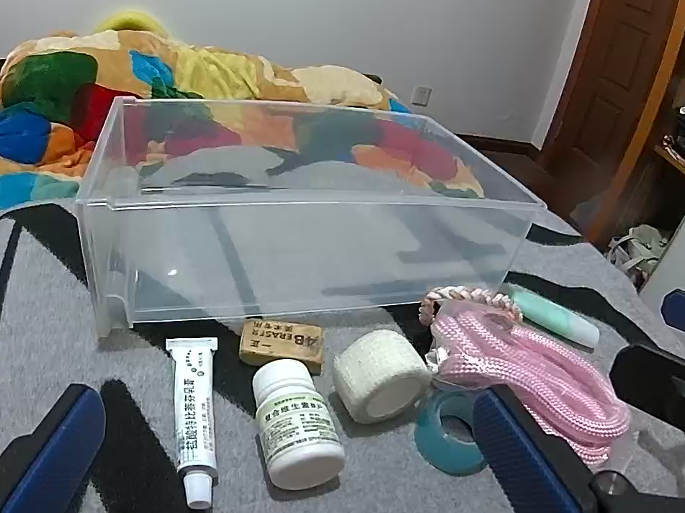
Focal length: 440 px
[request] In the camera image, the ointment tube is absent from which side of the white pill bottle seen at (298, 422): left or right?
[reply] Right.
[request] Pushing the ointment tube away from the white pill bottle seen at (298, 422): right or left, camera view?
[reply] Left.
